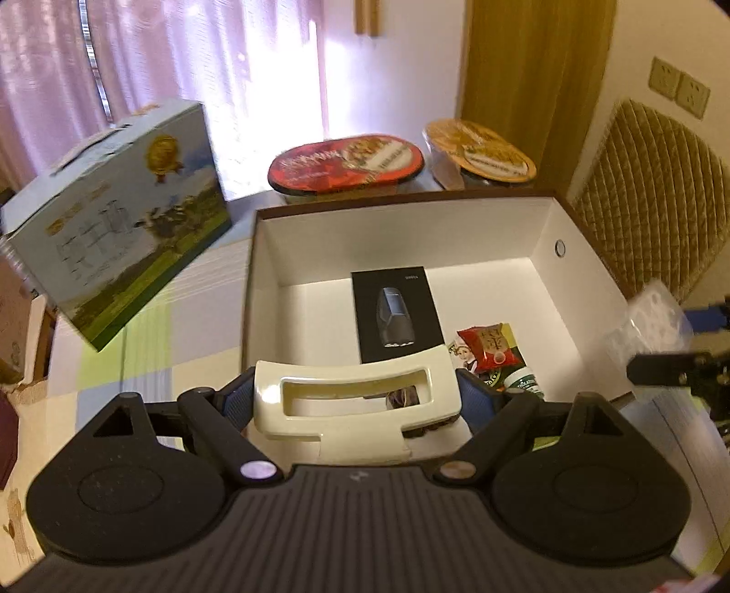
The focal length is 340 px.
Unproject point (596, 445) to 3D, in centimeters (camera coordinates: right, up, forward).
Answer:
(5.5, -3.6, 5.8)

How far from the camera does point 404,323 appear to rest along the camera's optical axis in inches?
12.44

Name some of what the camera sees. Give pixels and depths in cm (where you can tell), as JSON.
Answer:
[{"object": "open brown box", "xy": [539, 200], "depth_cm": 34.7}, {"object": "cream hair clip", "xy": [351, 404]}, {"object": "milk carton", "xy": [119, 255], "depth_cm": 32.3}, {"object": "black product box", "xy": [396, 314], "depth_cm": 32.2}, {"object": "small green-labelled bottle", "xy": [525, 383]}, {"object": "checked tablecloth", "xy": [132, 333], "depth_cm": 36.1}]

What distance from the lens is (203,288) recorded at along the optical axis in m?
0.41

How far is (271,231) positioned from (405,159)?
0.21 meters

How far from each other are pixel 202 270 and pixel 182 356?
13.3cm

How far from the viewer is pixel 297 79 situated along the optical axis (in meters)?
1.12

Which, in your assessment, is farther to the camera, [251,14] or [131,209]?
[251,14]

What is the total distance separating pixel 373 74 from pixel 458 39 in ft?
1.37

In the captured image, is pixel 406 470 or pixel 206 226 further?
pixel 206 226

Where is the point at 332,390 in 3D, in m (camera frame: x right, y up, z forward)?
(-0.011, -0.041, 0.134)

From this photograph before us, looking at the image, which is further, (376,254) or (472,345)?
(376,254)

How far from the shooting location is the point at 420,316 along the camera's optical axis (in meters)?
0.32

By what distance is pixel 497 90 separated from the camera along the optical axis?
21.57 inches

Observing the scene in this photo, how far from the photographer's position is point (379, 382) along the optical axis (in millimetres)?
135

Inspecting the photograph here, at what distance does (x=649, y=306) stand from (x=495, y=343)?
172 millimetres

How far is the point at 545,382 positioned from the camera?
315 mm

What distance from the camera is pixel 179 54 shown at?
868 mm
